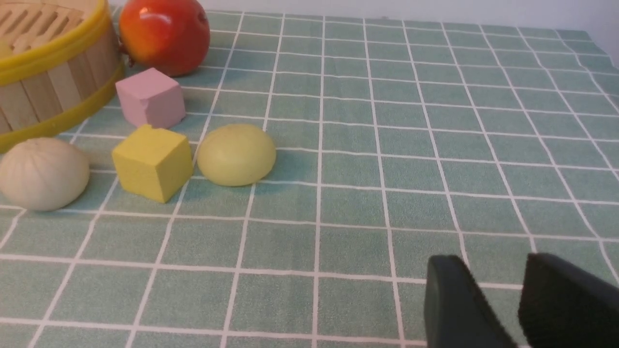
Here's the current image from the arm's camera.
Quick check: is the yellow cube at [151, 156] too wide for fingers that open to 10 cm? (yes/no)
no
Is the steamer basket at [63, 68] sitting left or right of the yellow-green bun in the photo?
left
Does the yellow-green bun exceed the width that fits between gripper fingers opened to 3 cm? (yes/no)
yes
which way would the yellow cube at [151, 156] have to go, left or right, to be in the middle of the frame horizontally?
right
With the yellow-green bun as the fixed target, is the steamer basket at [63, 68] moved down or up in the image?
down
